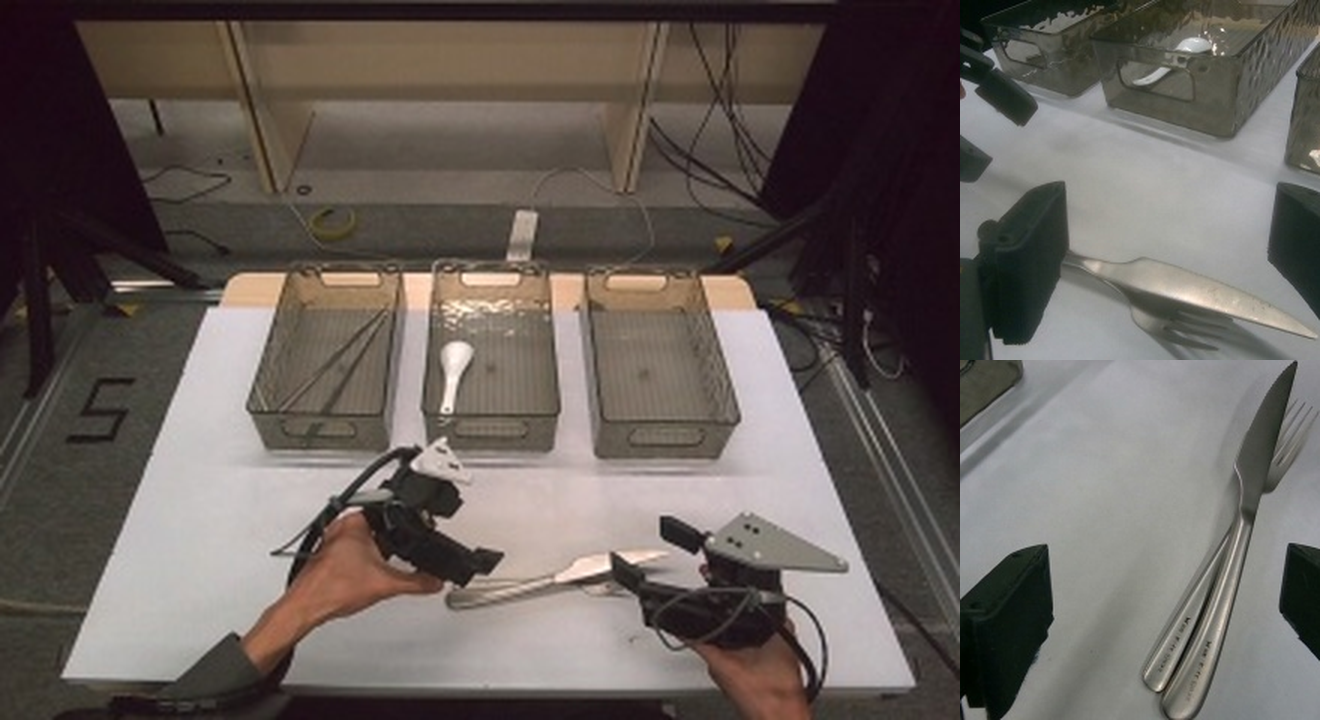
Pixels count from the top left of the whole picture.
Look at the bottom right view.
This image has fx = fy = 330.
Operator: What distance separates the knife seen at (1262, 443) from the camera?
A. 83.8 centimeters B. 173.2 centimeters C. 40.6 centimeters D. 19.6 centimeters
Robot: D
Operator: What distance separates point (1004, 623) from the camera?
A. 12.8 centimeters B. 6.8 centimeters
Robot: B
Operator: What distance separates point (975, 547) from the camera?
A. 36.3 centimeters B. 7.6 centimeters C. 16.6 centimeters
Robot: C
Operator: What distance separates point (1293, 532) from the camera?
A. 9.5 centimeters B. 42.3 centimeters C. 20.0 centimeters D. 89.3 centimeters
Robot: C
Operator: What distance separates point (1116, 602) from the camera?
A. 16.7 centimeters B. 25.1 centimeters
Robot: A
